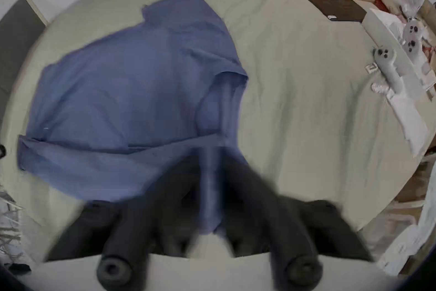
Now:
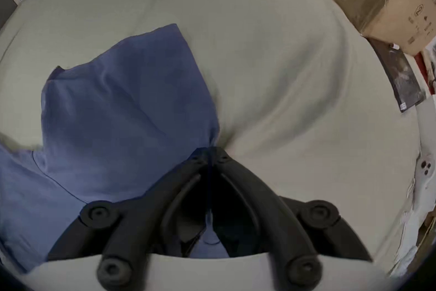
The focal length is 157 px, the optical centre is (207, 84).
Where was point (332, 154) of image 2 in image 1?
[258, 28]
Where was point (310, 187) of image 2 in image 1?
[247, 37]
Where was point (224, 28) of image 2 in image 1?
[205, 1]
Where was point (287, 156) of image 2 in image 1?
[233, 28]
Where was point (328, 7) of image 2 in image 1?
out of view
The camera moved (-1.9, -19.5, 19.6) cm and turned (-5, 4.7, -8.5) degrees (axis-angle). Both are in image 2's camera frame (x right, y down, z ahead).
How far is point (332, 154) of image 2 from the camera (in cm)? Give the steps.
Match in image 1: (258, 28)
Lens distortion: too large to triangulate
Depth: about 10.9 cm
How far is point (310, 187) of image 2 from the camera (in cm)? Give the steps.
Match in image 1: (247, 37)
Lens distortion: too large to triangulate
Depth: about 9.7 cm
